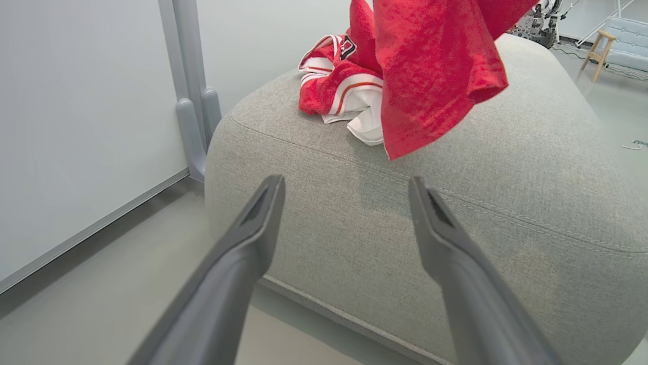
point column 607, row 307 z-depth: 10.5 inches.
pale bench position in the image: column 647, row 54
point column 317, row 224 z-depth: 14.0 inches.
